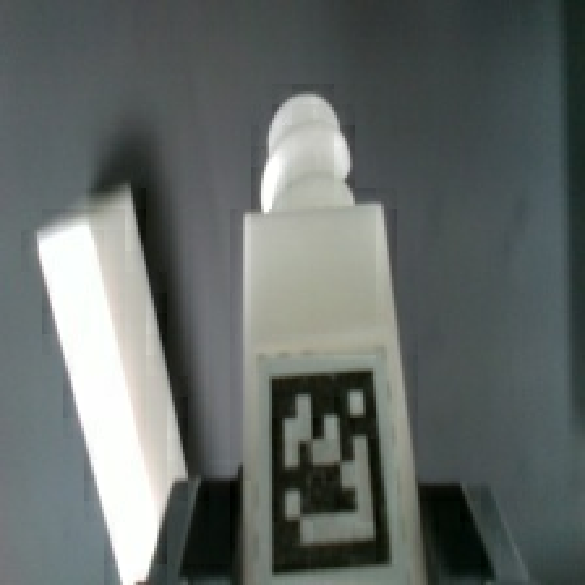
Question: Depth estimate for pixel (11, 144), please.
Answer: 17.0 cm.

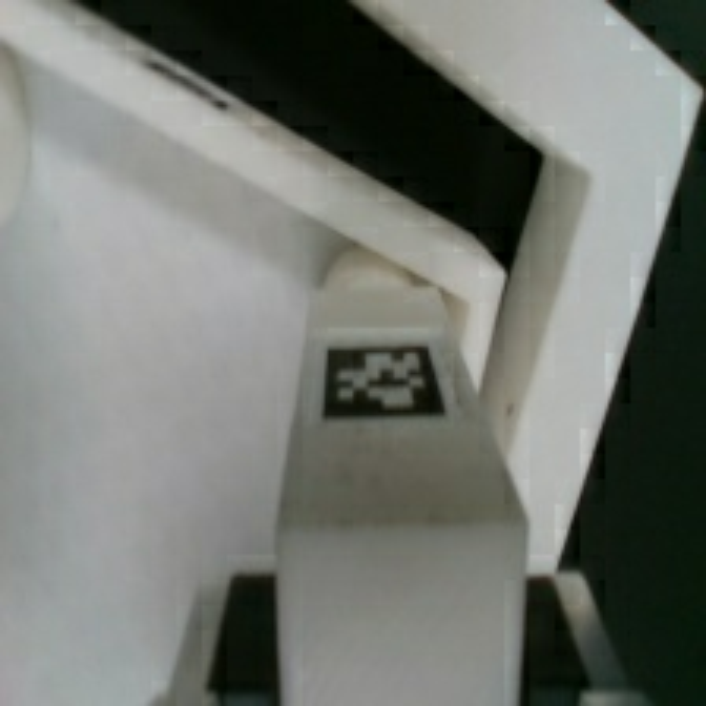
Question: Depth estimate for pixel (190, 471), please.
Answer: 15.6 cm.

